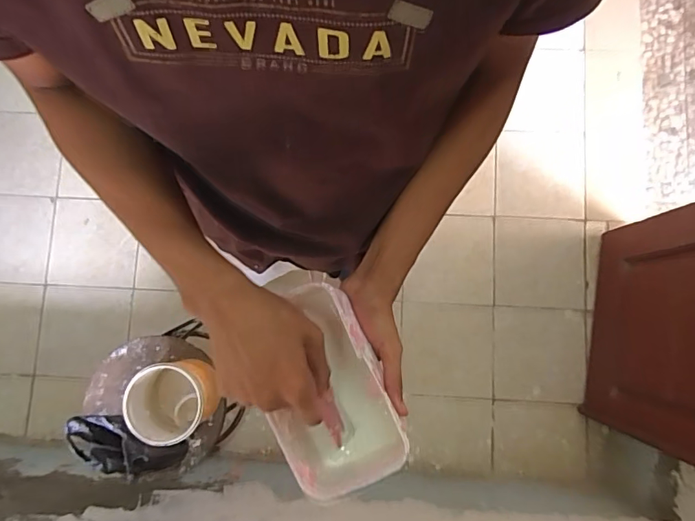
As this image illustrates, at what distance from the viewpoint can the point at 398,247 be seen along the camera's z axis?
47.9 cm

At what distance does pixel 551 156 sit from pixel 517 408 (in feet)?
2.791

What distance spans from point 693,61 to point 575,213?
74.0 centimetres

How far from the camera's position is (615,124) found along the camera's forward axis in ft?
5.309

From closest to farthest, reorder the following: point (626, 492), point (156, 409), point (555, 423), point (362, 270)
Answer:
point (362, 270) < point (156, 409) < point (626, 492) < point (555, 423)

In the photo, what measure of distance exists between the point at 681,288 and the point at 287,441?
1.098 m

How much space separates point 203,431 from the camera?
3.552ft

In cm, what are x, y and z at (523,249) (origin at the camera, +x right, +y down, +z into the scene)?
(58.8, -3.6, 157.1)

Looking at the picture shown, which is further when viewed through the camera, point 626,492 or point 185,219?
point 626,492

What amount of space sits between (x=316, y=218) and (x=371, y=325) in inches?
4.80

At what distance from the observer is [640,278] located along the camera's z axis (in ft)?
4.167

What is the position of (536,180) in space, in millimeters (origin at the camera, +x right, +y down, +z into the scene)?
(636, -269, 1587)

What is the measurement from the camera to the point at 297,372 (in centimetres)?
37.4

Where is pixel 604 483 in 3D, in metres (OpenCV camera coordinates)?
(0.761, 0.661, 1.397)

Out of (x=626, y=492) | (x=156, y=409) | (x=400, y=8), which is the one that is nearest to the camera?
(x=400, y=8)

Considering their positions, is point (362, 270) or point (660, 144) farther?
point (660, 144)

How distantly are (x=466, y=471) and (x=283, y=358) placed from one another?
4.511ft

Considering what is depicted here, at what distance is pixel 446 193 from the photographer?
0.468 metres

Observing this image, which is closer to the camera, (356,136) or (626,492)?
(356,136)

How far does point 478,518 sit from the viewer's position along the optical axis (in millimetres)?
1170

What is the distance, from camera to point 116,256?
63.71 inches

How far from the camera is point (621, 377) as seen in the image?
1.296m

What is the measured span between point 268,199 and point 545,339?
1.333m
